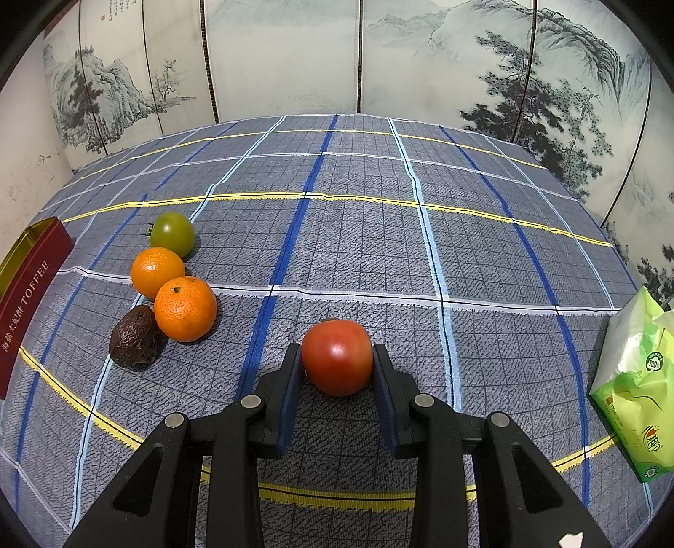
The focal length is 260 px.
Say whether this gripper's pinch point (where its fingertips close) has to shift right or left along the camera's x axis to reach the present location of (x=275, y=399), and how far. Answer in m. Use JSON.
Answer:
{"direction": "left", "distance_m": 0.021}

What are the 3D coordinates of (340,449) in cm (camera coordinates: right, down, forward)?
(0.2, 7.2, 9.8)

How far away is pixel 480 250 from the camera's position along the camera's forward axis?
180 millimetres

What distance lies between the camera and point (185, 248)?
0.166 meters

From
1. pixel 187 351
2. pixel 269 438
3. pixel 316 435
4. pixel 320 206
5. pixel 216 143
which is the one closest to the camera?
pixel 269 438

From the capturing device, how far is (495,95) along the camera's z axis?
1.566 ft

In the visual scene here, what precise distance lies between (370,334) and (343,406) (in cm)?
4.2

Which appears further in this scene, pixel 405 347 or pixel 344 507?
pixel 405 347

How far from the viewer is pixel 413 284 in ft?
0.519

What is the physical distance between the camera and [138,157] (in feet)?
1.253

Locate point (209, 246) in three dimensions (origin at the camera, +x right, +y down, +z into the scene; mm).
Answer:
(-97, -31, 183)

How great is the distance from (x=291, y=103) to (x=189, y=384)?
2.800 feet

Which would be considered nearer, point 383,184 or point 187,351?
point 187,351

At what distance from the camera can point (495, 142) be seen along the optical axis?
392 mm

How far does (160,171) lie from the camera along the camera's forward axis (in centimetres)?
30.0

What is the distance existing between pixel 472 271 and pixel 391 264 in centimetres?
6.0

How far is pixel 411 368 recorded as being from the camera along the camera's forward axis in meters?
0.123

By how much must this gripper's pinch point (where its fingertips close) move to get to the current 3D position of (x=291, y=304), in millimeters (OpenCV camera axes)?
(-26, -26, 19)

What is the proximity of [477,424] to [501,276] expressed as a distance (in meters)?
0.133

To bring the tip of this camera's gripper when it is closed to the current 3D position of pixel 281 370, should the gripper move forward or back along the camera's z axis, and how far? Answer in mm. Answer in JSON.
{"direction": "back", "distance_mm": 36}

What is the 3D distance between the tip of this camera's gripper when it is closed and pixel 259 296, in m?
0.061

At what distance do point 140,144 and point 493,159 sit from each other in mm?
796

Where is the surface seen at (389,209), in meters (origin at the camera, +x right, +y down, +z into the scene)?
(0.046, -0.066, 0.210)

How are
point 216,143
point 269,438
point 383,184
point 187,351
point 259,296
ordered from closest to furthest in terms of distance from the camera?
point 269,438, point 187,351, point 259,296, point 383,184, point 216,143

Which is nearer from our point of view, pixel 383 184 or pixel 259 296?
pixel 259 296

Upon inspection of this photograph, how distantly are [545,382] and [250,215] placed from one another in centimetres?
25.0

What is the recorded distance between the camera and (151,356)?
11.7 cm
